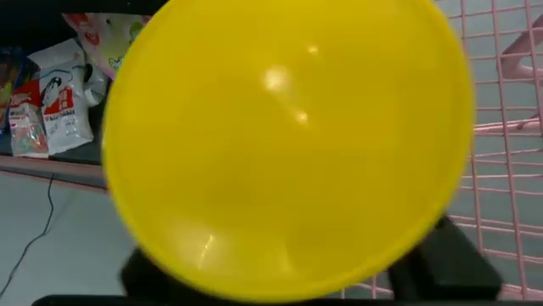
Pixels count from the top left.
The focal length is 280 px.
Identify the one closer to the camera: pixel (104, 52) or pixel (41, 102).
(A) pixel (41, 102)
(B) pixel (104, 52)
B
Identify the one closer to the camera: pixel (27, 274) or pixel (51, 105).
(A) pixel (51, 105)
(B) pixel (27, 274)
A
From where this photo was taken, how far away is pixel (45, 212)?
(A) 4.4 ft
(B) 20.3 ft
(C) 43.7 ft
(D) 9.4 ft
A
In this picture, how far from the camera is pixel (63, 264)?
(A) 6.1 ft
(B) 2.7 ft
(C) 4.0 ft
C
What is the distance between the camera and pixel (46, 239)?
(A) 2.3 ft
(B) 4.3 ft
B
